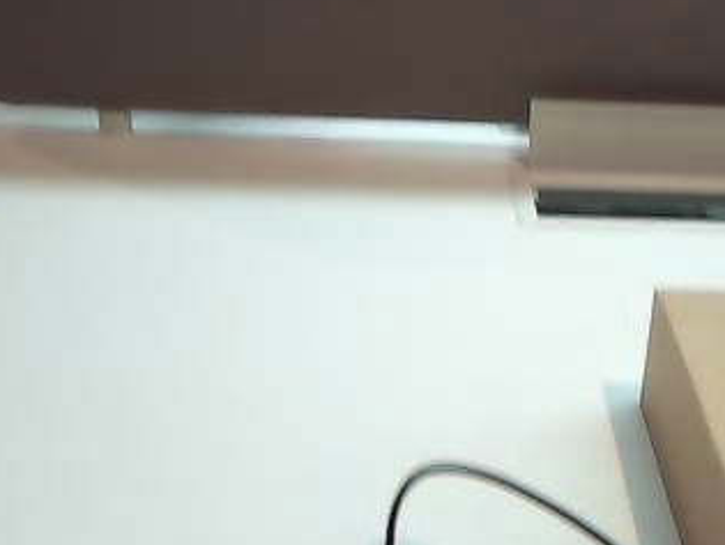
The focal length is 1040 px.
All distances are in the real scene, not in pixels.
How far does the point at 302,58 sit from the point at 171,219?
18.0cm

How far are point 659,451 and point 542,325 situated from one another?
0.426 feet

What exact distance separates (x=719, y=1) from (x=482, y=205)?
244 millimetres

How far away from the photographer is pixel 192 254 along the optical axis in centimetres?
65.7

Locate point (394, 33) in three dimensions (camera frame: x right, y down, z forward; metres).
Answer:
(0.024, -0.181, 0.788)

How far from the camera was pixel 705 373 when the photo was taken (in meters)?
0.412

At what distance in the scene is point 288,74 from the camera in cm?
81.1

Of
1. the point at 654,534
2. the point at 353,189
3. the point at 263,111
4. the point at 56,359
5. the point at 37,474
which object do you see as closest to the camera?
the point at 654,534

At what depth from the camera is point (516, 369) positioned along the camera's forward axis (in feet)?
1.763

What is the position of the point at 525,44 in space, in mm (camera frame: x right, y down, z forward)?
(123, -174, 782)

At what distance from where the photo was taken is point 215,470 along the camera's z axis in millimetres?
470

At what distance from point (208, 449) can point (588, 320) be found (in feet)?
0.733

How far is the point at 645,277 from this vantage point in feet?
2.064

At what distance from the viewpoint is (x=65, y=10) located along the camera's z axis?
31.40 inches

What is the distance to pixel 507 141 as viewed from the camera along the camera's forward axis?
843 mm

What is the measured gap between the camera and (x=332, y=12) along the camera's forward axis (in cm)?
78.3

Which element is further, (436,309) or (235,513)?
(436,309)

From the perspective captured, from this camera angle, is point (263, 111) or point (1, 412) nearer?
point (1, 412)

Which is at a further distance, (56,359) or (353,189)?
(353,189)

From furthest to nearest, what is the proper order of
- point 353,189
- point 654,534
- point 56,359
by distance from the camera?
point 353,189, point 56,359, point 654,534

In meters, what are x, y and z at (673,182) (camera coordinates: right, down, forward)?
(0.236, -0.068, 0.772)

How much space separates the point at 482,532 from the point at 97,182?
436 mm

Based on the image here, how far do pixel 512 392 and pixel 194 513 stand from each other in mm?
164
